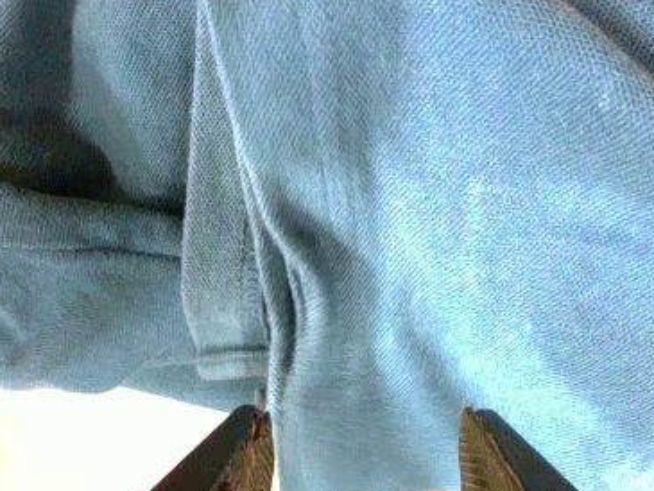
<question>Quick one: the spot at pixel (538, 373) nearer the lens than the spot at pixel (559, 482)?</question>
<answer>no</answer>
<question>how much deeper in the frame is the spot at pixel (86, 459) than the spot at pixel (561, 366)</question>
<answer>140 mm</answer>
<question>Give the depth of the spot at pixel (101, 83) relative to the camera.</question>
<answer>196 mm</answer>
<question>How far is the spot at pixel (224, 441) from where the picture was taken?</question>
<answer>79 mm</answer>
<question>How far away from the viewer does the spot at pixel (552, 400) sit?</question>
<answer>166 mm</answer>
